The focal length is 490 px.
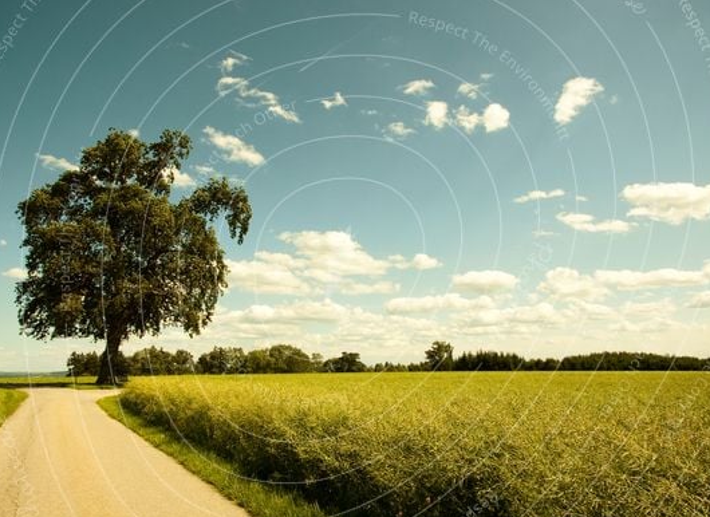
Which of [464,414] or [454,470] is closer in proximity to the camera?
[454,470]

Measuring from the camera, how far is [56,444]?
44.0ft

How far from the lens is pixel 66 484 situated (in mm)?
9056

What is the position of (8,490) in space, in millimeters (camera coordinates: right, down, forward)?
(-6452, 4328, 8492)

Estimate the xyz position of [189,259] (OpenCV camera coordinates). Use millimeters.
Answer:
(-13160, 165, 38271)

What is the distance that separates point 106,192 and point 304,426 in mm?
35947

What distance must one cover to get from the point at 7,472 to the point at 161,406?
25.7ft

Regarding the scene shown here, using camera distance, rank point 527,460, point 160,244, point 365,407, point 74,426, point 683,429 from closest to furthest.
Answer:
point 527,460 → point 683,429 → point 365,407 → point 74,426 → point 160,244

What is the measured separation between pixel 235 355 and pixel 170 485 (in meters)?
59.0

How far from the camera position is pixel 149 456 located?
39.7 ft

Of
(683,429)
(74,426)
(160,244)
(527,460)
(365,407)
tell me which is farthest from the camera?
(160,244)

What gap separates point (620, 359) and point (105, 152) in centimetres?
5816

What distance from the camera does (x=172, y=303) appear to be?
38.7 metres

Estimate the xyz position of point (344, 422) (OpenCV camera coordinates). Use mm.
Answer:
(-202, 3093, 8887)

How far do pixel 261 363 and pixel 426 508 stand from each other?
224ft

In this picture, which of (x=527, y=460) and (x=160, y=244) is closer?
(x=527, y=460)

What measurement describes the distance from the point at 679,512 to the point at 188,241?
124ft

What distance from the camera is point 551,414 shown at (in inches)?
317

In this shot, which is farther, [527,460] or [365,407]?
[365,407]

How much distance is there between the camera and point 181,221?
38113mm

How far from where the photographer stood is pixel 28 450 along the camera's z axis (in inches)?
490

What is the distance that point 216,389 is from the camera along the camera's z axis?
17.1m

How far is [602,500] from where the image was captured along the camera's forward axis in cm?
452
